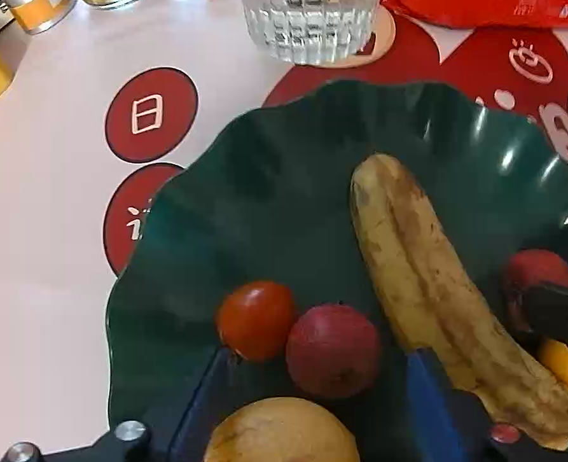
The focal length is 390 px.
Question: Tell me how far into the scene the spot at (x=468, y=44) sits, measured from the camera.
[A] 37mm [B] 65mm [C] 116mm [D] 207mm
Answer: D

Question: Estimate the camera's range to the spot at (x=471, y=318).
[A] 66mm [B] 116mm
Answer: B

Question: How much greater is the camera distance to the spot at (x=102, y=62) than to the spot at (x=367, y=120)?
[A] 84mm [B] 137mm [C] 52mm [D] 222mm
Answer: C

